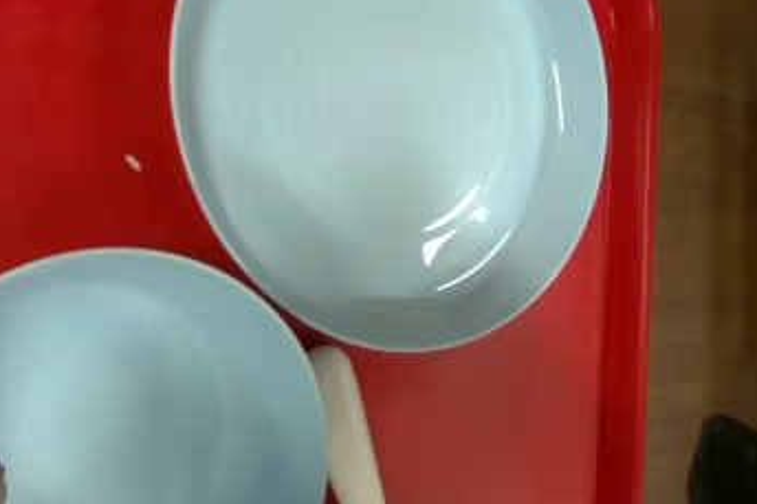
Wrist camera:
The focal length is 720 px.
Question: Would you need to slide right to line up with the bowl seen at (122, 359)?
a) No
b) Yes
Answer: a) No

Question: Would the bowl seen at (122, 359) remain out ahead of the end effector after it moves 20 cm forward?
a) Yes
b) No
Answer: b) No

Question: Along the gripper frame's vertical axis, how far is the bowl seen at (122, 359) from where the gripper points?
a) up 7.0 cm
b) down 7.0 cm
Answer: b) down 7.0 cm

